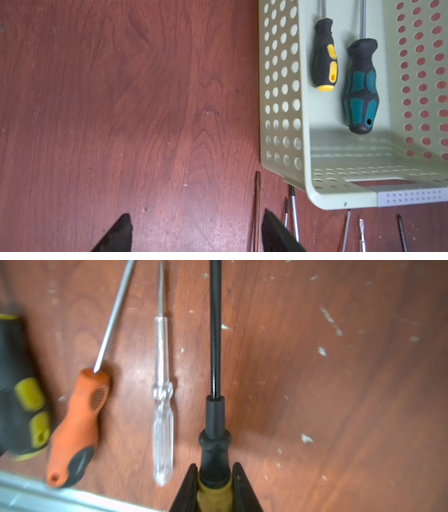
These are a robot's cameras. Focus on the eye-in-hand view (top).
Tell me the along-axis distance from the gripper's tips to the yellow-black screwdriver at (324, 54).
Roughly 16.8 cm.
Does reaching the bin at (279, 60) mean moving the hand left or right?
Right, no doubt.
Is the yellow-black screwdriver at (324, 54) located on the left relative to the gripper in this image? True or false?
False
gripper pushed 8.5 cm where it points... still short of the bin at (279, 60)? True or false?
True
